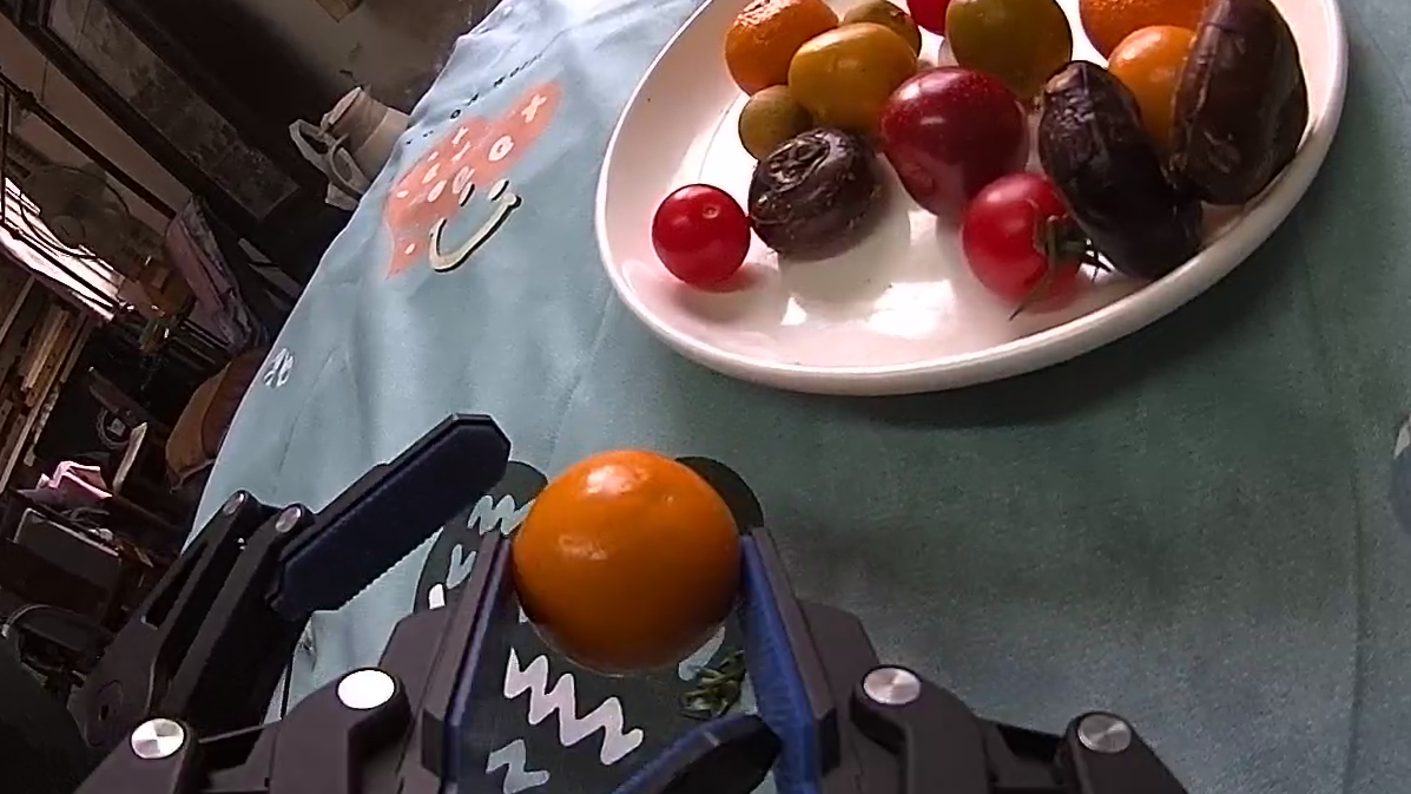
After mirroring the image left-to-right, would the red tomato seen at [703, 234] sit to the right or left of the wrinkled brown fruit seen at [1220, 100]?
Right.
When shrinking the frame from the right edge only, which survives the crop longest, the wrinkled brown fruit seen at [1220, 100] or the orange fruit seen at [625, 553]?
The orange fruit.
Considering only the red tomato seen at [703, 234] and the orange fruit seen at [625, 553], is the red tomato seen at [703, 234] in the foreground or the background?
The background.
